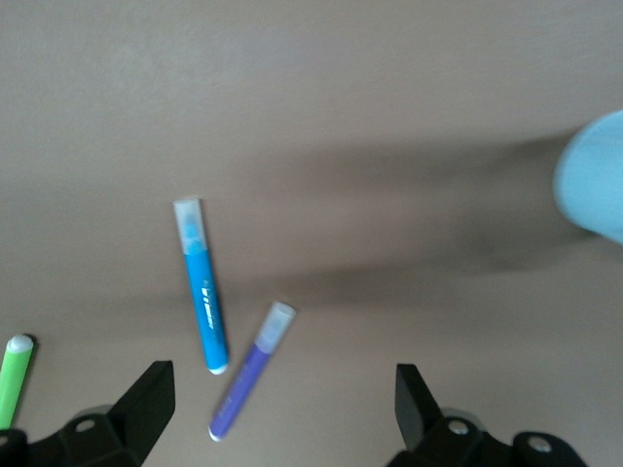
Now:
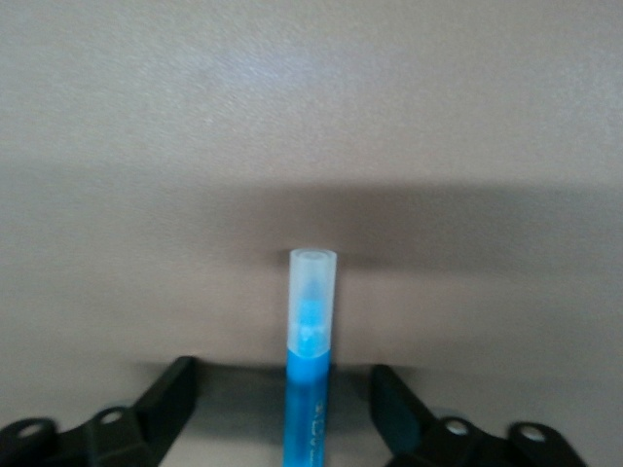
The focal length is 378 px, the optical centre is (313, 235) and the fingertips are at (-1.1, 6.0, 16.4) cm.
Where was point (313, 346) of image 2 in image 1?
[195, 248]
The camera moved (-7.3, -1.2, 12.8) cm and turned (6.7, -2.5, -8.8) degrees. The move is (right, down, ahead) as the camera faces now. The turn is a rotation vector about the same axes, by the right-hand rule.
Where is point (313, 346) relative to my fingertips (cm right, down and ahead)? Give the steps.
Same point in image 1: (195, 248)
Lens distortion: small
With the camera's turn undone = (195, 248) rotated by (-6.7, 2.5, 8.8) degrees = (208, 275)
Shift in x = 208 - 313 = -105 px
Pixels from centre = 208 - 313 = -105 px
Depth = (focal length * move right - pixels from centre * move ahead) / shift = (378 * (-7.3) - (-105) * 12.8) / (-105) = (-2759.4 - (-1344)) / (-105) = -1415.4 / (-105) = 13.5 cm
Right of the camera = (x - centre x) * depth / focal length = (313 - 313) * 13.5 / 378 = 0.0 cm
Down from the camera = (y - centre y) * depth / focal length = (346 - 235) * 13.5 / 378 = 4.0 cm
From the fingertips = (right, down, depth) - fingertips = (0.0, 4.0, 13.5) - (-1.1, 6.0, 16.4) = (1.1, -2.0, -2.9) cm
Between the fingers? no
